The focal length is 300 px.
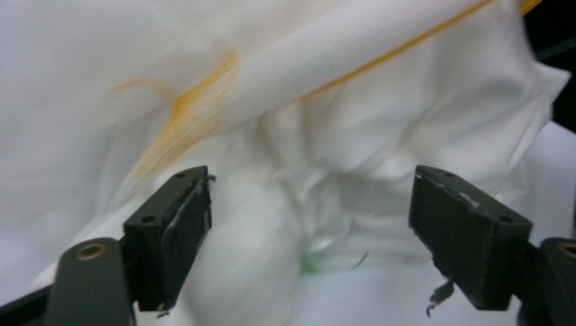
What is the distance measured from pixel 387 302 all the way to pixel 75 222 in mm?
187

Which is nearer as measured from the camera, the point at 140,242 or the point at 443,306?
the point at 140,242

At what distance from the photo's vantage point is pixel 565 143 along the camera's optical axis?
0.318 metres

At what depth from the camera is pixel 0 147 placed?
178 mm

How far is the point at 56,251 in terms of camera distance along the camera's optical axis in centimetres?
15.3

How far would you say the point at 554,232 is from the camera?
0.245 metres

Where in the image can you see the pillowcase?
(285, 122)

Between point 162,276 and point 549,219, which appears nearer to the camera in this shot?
point 162,276

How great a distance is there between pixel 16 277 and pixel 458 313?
24.7 cm

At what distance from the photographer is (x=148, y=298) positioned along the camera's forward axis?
6.7 cm

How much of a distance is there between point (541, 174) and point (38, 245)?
39.8 centimetres

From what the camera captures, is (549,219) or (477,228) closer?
(477,228)

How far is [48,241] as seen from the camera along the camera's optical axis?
155mm

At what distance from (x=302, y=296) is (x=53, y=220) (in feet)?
0.475

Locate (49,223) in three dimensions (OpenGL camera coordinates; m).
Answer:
(-0.131, -0.033, -0.160)

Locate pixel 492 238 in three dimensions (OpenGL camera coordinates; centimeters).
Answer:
(4.3, -1.6, -6.1)

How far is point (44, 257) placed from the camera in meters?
0.151

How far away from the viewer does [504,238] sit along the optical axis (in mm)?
60
